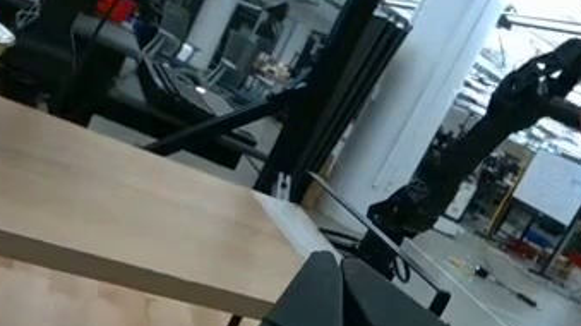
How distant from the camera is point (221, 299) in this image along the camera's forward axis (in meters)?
0.277

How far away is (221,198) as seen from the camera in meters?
0.405

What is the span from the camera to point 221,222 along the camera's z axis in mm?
360

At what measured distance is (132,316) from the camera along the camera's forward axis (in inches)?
18.96

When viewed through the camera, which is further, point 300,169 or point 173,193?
point 300,169

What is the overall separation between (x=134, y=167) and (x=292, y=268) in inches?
5.08

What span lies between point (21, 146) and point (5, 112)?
0.057 m

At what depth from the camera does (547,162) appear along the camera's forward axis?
382.1cm

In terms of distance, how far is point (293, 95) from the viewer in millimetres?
848

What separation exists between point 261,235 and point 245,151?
0.670 m

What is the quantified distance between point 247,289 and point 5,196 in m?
0.125

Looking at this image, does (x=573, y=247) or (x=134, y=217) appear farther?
(x=573, y=247)

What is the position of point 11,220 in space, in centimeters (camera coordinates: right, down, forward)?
(-12.2, 2.5, 24.1)

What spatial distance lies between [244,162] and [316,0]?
280.4cm

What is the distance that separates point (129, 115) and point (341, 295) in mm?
1039

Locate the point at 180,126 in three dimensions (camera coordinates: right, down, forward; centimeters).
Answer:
(-21.7, -7.2, 110.2)

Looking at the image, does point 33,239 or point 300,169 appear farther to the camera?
point 300,169

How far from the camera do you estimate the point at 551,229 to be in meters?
3.833

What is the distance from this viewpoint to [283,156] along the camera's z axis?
33.57 inches

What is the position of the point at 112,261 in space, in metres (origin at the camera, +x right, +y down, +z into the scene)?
(-0.081, 0.045, 0.251)

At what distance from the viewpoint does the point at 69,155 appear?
34.2cm

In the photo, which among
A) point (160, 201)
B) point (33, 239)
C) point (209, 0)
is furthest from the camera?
point (209, 0)

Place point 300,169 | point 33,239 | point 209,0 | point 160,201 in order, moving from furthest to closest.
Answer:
point 209,0 → point 300,169 → point 160,201 → point 33,239
